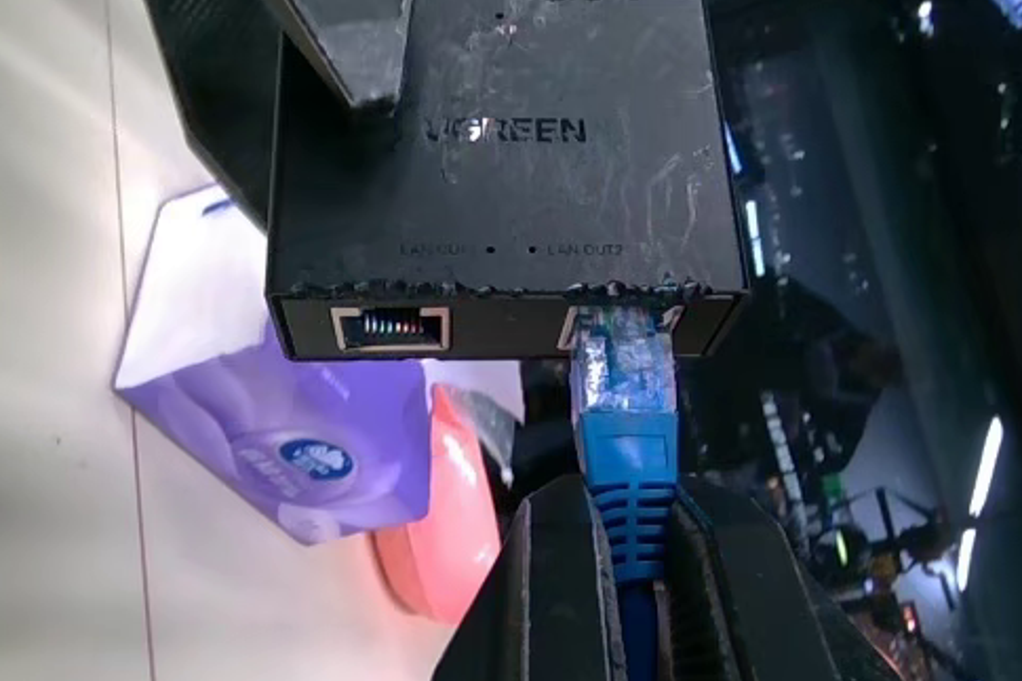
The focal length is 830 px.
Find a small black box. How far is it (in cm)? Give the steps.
Position in the image: (544, 176)
Edges: (275, 175), (726, 171)
Size in pixels = √((726 - 275)² + (175 - 171)²) = 451 px
Real size ≈ 6.0 cm
Distance from the camera = focal length · real size / size in pixels = 830 · 6.0 / 451 = 11.0 cm
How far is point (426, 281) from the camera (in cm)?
10.3
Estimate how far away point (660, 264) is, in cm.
10.5
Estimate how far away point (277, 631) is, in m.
0.353
